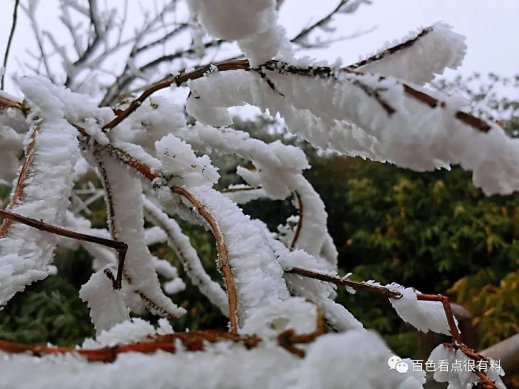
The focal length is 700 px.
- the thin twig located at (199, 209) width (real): 5 mm
